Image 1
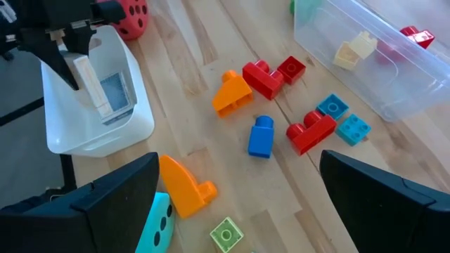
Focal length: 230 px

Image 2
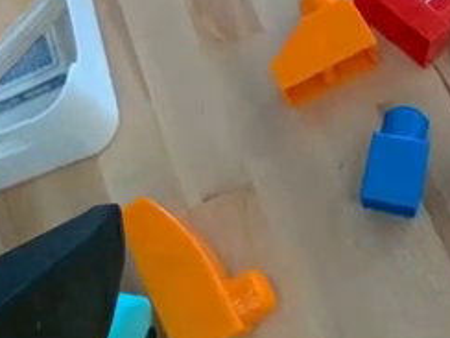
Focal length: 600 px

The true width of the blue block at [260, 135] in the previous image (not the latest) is 32 mm.
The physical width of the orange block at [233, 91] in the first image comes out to 61 mm.
